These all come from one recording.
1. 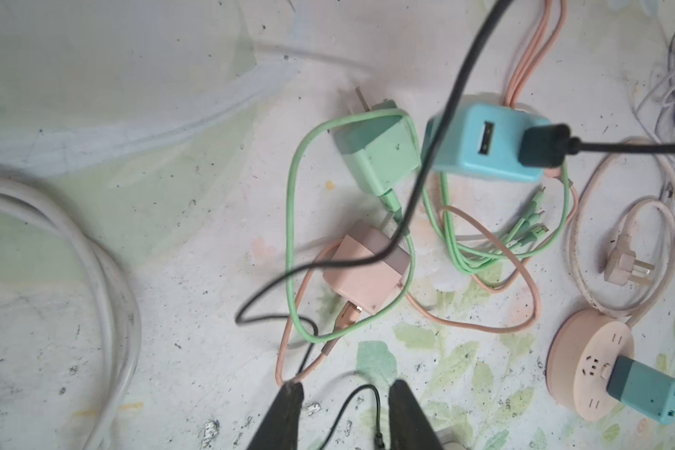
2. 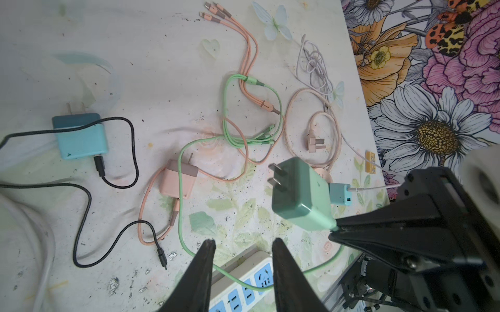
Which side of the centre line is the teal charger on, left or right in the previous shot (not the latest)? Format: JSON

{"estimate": "right"}

